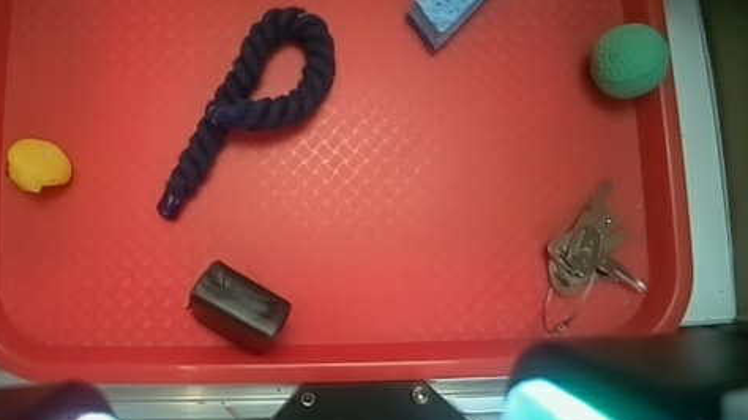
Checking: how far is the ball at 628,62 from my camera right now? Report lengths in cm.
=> About 27.4 centimeters.
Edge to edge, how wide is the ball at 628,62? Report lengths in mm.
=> I'd estimate 40 millimeters.
